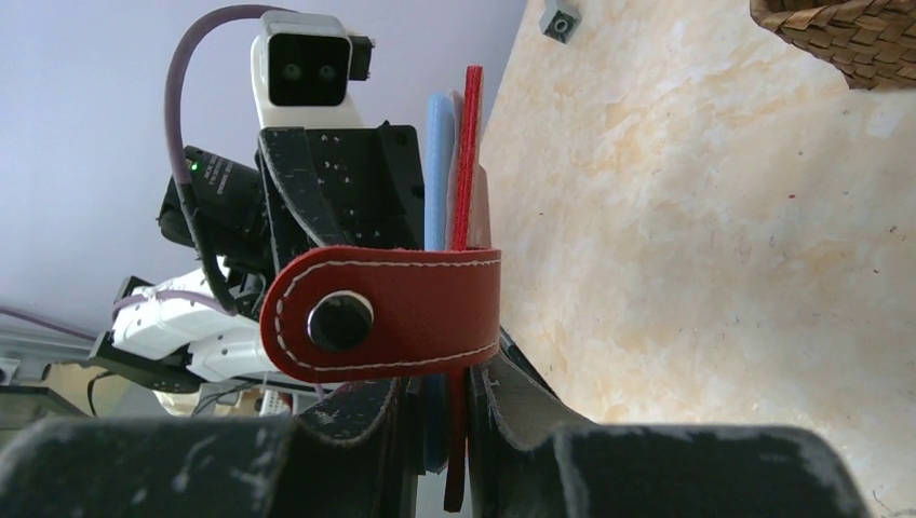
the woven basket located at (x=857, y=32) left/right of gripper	Right.
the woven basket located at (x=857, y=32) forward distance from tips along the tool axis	99 millimeters.
